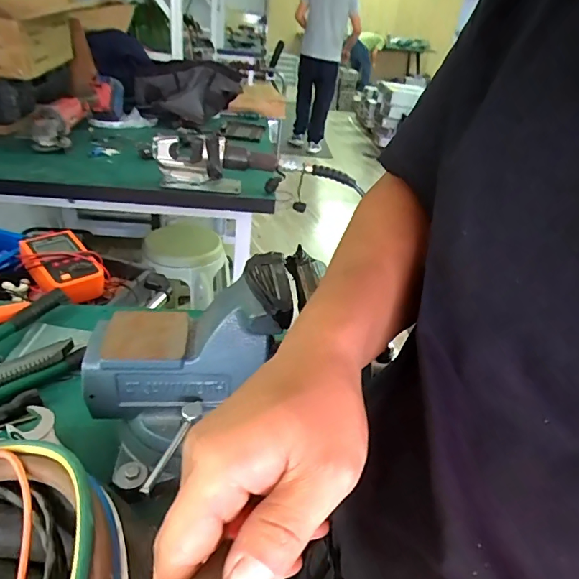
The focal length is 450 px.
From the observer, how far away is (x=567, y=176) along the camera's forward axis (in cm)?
17.2

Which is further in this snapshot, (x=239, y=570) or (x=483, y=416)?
(x=483, y=416)

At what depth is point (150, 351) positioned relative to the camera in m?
0.424

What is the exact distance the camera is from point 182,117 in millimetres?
1634

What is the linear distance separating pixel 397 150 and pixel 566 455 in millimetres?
234

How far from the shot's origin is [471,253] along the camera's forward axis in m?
0.218

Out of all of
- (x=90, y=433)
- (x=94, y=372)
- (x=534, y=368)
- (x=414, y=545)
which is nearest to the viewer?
(x=534, y=368)

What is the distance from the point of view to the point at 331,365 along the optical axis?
0.693 ft

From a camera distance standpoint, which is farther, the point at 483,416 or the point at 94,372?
the point at 94,372

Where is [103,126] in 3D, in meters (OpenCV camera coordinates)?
(-0.616, -0.540, 1.506)

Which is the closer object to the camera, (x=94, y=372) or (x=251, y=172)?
(x=94, y=372)

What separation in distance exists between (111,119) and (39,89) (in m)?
0.262

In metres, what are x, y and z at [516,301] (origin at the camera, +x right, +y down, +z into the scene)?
(0.097, 0.005, 0.193)

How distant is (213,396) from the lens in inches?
17.68

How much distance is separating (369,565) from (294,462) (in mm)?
98

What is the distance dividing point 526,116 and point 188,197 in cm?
100.1

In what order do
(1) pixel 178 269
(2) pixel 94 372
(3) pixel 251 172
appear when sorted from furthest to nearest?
1. (1) pixel 178 269
2. (3) pixel 251 172
3. (2) pixel 94 372

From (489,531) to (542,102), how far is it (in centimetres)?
17.9

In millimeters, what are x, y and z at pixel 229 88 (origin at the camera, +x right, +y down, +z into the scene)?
(-257, -859, 1943)

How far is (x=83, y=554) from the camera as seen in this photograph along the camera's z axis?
0.882ft

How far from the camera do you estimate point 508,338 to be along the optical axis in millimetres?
198

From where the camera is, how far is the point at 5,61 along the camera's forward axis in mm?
1168

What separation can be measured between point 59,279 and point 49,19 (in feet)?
2.672
